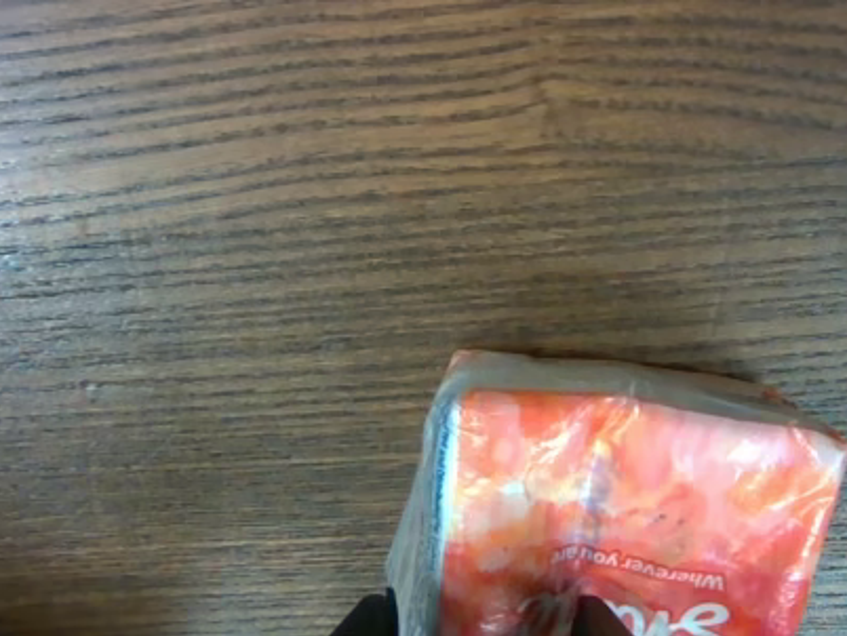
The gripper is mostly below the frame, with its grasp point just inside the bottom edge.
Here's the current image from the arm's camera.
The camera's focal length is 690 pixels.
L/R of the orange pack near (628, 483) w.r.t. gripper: right
